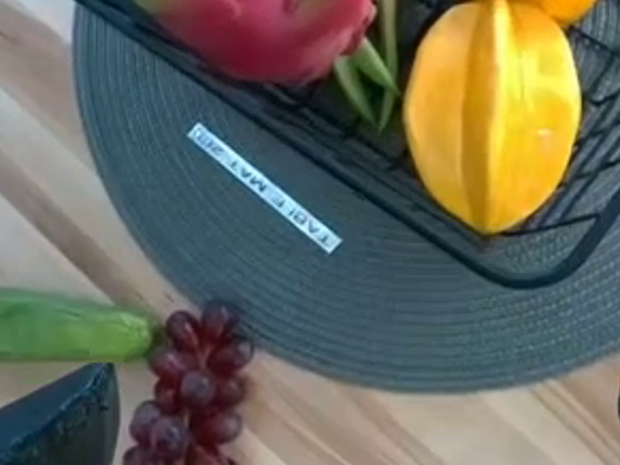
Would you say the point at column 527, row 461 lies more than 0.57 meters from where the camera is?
no
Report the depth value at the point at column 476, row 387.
Looks like 0.330 meters.
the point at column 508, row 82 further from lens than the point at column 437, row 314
no
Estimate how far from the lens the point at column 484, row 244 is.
0.337 meters or so.
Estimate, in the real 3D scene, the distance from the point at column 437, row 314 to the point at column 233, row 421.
That's roughly 0.112 meters.
